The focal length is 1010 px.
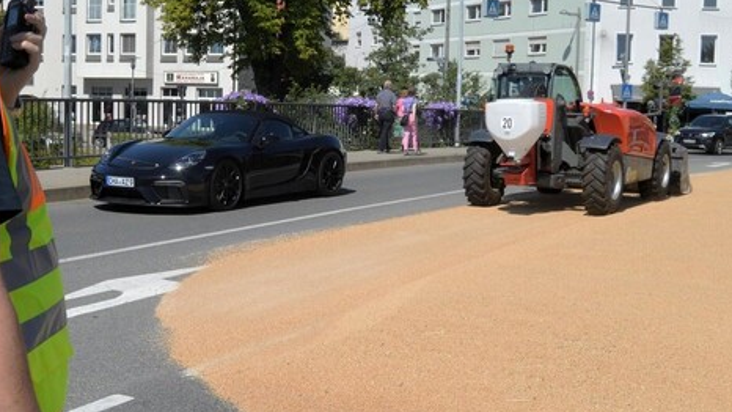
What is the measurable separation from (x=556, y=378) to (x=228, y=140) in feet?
32.4

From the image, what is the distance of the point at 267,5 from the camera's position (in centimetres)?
2741

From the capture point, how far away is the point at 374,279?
326 inches

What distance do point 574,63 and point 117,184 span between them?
61.4 meters

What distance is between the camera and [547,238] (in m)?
9.88

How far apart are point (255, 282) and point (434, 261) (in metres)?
1.72

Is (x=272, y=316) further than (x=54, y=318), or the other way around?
(x=272, y=316)

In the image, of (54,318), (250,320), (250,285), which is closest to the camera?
(54,318)

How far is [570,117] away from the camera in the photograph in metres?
14.3

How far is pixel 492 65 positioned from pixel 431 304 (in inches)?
2898

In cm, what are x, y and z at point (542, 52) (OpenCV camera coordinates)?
(1278, -1112, 7418)

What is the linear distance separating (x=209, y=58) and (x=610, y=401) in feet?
221

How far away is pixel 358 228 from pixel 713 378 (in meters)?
6.36

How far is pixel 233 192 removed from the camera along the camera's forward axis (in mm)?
14428

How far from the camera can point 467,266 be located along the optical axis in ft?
27.2

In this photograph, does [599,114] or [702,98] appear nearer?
[599,114]

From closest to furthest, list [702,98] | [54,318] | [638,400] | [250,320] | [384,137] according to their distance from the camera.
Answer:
[54,318] → [638,400] → [250,320] → [384,137] → [702,98]

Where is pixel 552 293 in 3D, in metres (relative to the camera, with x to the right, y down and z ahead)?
(1.33, 0.63, 7.38)

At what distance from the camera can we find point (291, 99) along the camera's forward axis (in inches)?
1099

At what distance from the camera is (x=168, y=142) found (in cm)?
1453

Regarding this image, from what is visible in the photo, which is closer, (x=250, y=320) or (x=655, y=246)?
(x=250, y=320)

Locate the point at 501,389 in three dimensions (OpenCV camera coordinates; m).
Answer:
(0.72, 0.97, 5.42)

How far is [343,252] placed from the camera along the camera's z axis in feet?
32.4
